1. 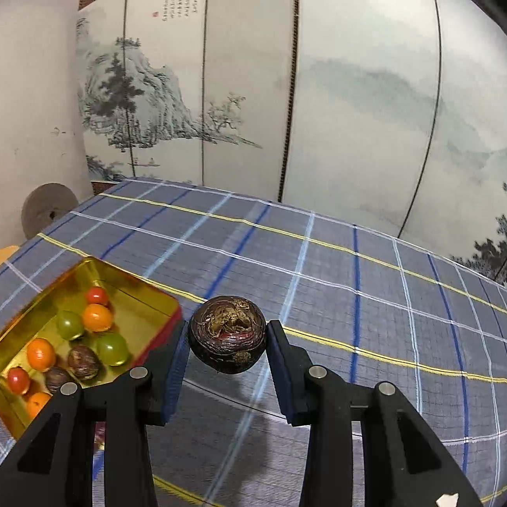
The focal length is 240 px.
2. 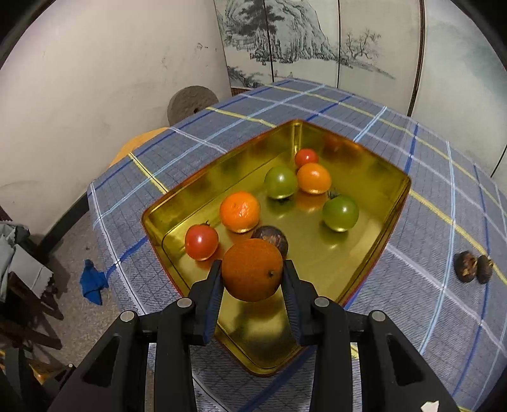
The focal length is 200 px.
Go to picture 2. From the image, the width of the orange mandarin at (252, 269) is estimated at 4 centimetres.
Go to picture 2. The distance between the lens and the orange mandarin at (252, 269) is 11 centimetres.
